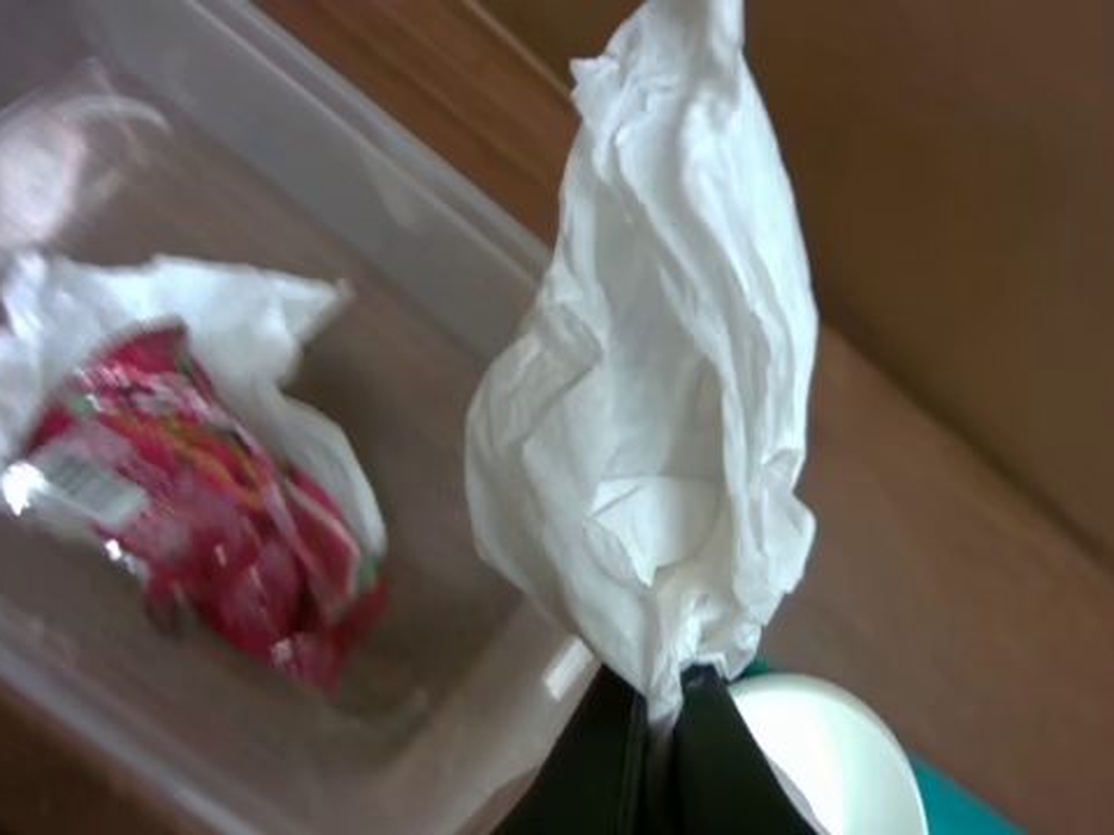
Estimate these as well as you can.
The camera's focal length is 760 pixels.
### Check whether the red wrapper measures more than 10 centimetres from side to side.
nope

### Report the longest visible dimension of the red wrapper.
13.8 centimetres

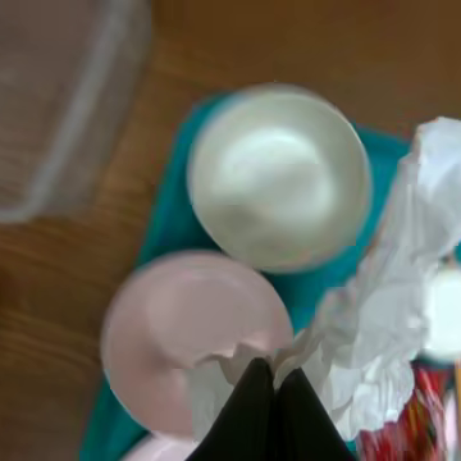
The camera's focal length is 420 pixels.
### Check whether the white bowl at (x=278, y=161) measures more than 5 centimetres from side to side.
yep

